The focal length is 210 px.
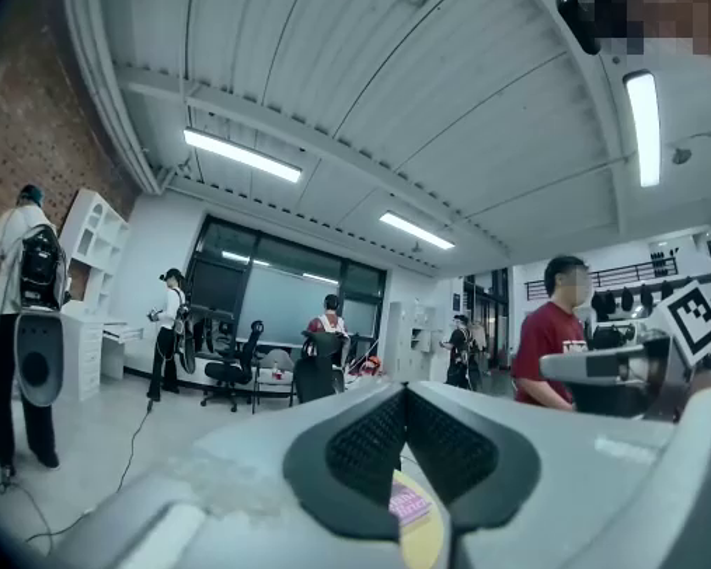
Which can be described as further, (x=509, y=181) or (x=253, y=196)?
(x=253, y=196)

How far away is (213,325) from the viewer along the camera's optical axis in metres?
3.028

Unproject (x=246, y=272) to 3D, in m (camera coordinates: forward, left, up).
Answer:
(3.317, 1.760, 0.178)

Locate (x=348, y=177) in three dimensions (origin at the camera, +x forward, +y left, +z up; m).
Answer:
(2.273, 0.111, 1.225)

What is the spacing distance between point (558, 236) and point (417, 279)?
2840 mm

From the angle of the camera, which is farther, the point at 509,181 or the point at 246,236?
the point at 246,236

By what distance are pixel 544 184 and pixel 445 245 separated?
4.818ft

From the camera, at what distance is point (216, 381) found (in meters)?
2.514

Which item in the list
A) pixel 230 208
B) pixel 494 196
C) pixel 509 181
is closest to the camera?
pixel 509 181

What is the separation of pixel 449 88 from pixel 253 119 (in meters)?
1.552

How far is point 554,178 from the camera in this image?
138.7 cm

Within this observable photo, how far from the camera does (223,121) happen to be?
5.386 ft

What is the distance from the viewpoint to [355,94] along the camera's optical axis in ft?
4.193

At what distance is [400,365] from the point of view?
11.531ft

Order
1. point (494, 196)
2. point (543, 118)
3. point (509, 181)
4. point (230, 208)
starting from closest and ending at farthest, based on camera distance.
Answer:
point (543, 118) → point (509, 181) → point (494, 196) → point (230, 208)

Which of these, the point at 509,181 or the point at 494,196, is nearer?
the point at 509,181

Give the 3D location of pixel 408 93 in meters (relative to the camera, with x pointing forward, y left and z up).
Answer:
(1.166, -0.324, 1.394)

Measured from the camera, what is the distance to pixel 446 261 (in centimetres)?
417.6

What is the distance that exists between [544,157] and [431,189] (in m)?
1.236

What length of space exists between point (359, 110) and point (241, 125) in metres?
1.186

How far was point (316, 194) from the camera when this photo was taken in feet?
8.889

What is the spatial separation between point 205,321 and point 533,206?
15.646 ft

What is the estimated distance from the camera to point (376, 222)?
3.159 m
